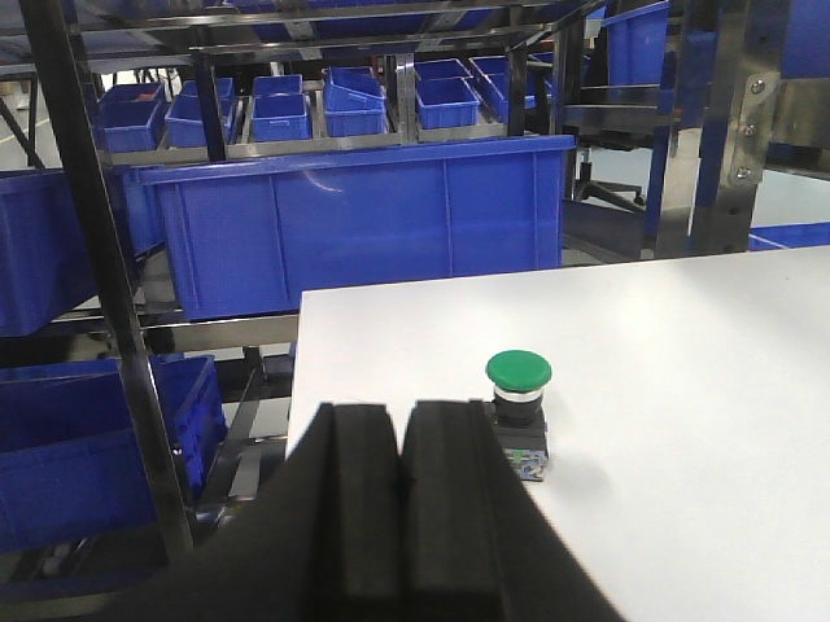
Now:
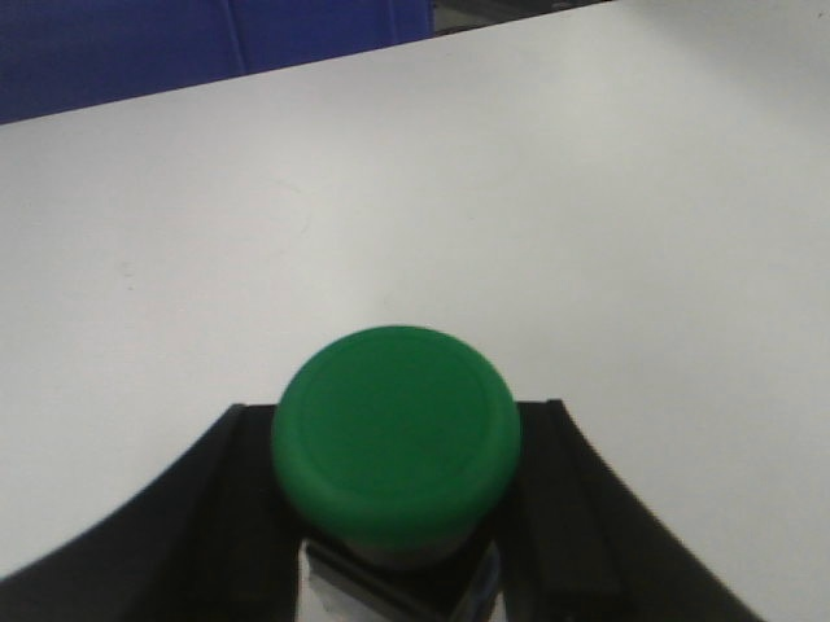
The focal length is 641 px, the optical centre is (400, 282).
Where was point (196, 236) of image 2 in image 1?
[433, 342]
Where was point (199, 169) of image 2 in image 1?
[432, 316]
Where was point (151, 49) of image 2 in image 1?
[404, 261]
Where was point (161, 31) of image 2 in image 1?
[411, 252]
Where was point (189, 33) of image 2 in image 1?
[425, 254]
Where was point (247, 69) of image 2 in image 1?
[451, 275]
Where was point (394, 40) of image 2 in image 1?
[537, 268]
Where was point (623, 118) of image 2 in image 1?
[654, 317]
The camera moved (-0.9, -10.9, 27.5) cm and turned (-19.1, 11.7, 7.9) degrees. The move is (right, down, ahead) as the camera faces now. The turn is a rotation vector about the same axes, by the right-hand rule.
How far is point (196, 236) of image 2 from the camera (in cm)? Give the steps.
In image 1: (433, 342)
Lens distortion: small
Corrected for the turn = (433, 342) rotated by (19.1, -11.7, -7.9) degrees = (293, 129)
Shift in y = 129 − 236 = -107 px
Pixels from centre = 129 − 282 = -153 px
Depth = (focal length × move down − pixels from centre × move ahead) / shift = (641 × (-10.9) − (-153) × 27.5) / (-107) = (-6986.9 − (-4207.5)) / (-107) = -2779.4 / (-107) = 26.0 cm
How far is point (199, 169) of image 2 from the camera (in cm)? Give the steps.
In image 1: (432, 316)
Lens distortion: small
Corrected for the turn = (432, 316) rotated by (19.1, -11.7, -7.9) degrees = (287, 101)
Shift in x = 287 − 199 = 88 px
Pixels from centre = 287 − 400 = -113 px
Depth = (focal length × move right − pixels from centre × move ahead) / shift = (641 × (-0.9) − (-113) × 27.5) / 88 = (-576.9 − (-3107.5)) / 88 = 2530.6 / 88 = 28.8 cm
